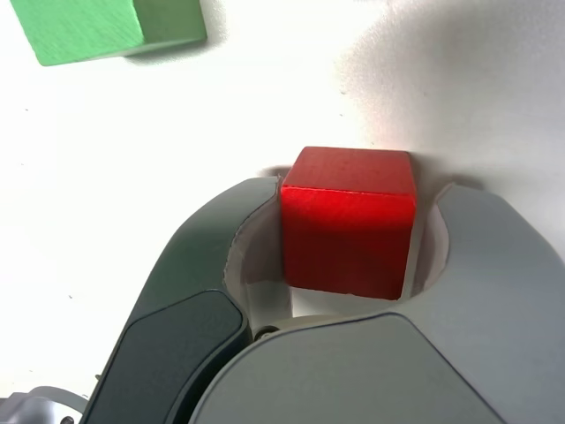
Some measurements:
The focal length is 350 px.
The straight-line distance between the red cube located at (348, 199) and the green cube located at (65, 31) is 4 inches.
